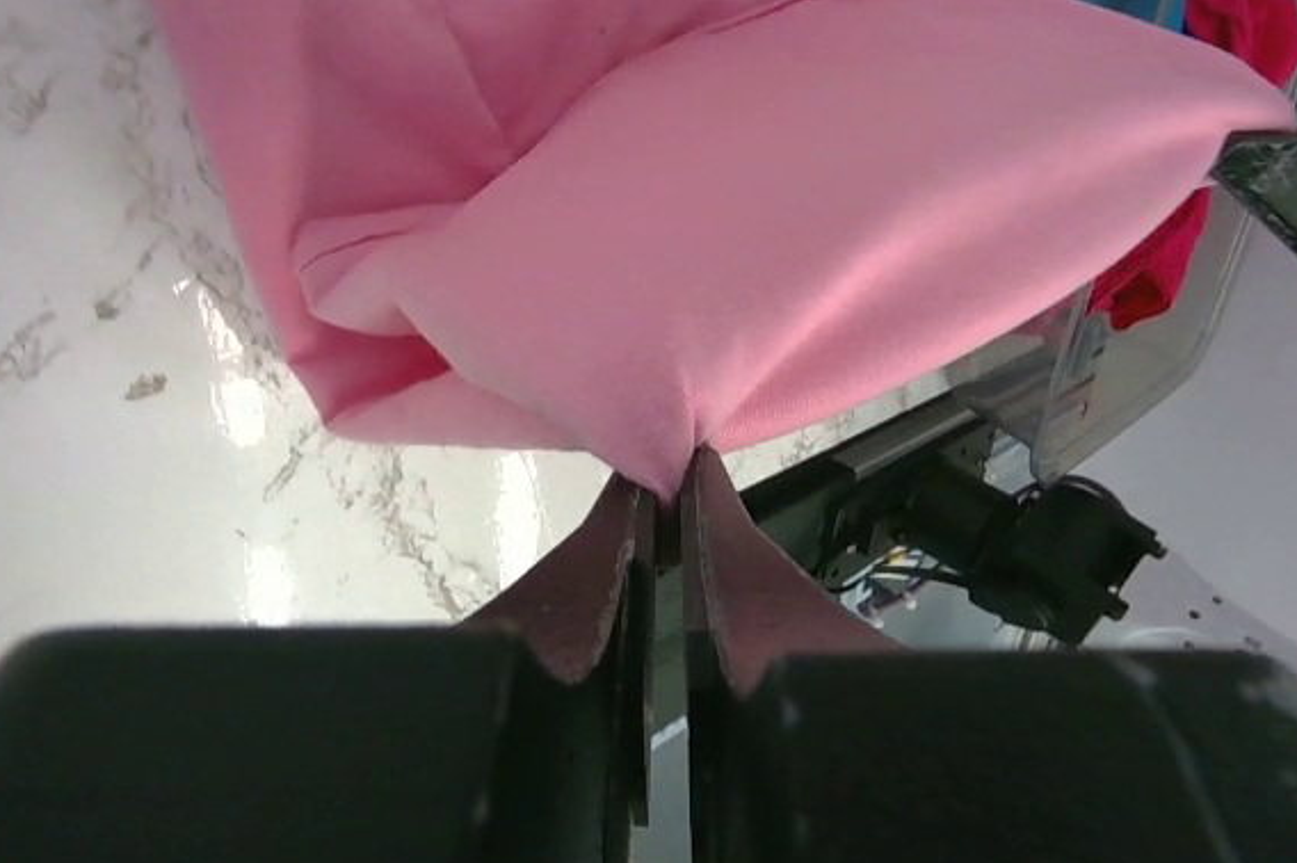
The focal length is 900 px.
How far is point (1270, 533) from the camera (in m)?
0.754
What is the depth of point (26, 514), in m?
0.237
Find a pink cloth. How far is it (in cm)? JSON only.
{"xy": [763, 236], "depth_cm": 17.7}
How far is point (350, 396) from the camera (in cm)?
26.5
